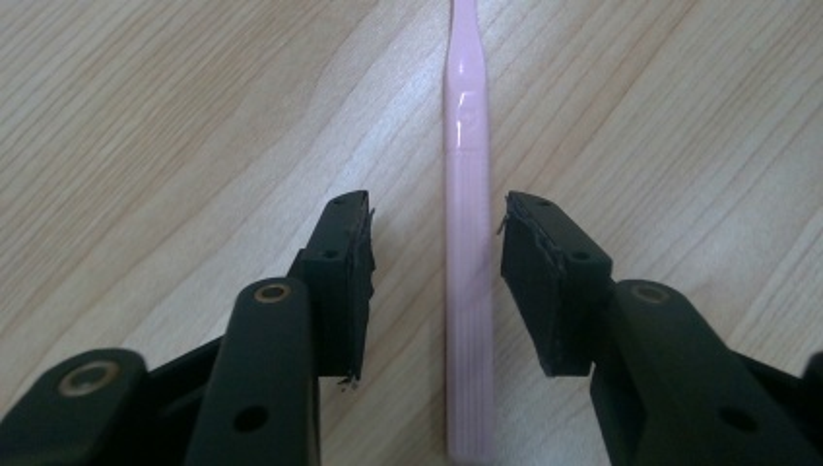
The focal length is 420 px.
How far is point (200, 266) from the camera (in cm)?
12.3
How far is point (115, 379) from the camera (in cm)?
5.5
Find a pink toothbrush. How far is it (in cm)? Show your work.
Position in the image: (470, 334)
Edge pixels: (448, 232), (490, 231)
Size in pixels = √((490 - 448)² + (232 - 231)²) = 42 px
Actual size ≈ 1.3 cm
Distance from the camera = focal length × actual size / size in pixels = 420 × 1.3 / 42 = 13.0 cm
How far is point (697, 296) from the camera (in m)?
0.126
